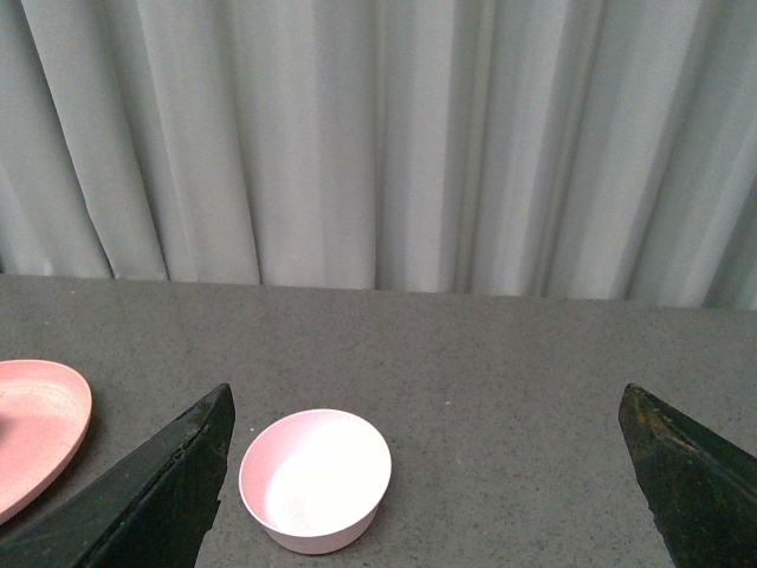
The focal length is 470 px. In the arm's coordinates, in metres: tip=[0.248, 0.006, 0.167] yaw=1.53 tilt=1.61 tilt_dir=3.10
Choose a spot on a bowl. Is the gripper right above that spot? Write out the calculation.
Bowl: at (316, 479)
Going straight down, the gripper lands: below the image
Error right in the image ~ -0.071 m
Error up in the image ~ 0.218 m
Image right, in the arm's axes = (cos(yaw), sin(yaw)) = (cos(1.53), sin(1.53)) = (0.041, 0.999)
Image up, in the arm's axes = (-sin(yaw), cos(yaw)) = (-0.999, 0.041)
Move = error right * image right + error up * image up = -0.071 * (0.041, 0.999) + 0.218 * (-0.999, 0.041) = (-0.221, -0.062) m
Target = tip + move = (0.248, 0.006) + (-0.221, -0.062) = (0.027, -0.056) m
Distance to move = sqrt((-0.221)**2 + (-0.062)**2) = 0.230 m
Lined up (within 0.02 m)? 0.230 >= 0.02, so no
